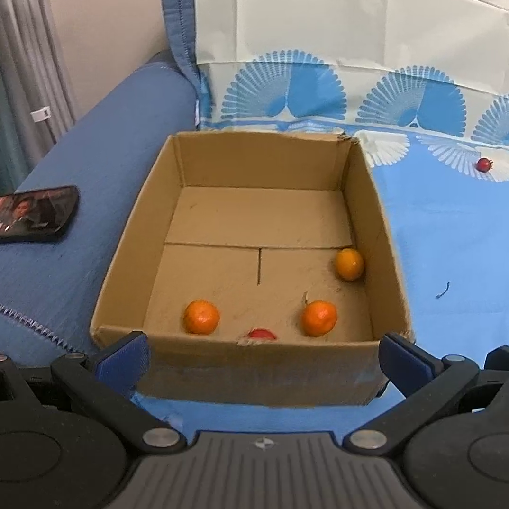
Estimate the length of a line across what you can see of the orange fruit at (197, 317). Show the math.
Real size ≈ 3.9 cm
Edges: (183, 317), (219, 317)
Size in pixels = 219 - 183 = 36 px
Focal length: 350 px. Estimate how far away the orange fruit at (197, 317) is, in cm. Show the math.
Distance from the camera = focal length · real size / size in pixels = 350 · 3.9 / 36 = 37.9 cm
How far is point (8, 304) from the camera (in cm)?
26.1
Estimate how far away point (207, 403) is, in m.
0.360
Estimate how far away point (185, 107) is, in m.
0.631
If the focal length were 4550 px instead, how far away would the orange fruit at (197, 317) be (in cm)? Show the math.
Distance from the camera = focal length · real size / size in pixels = 4550 · 3.9 / 36 = 492.9 cm
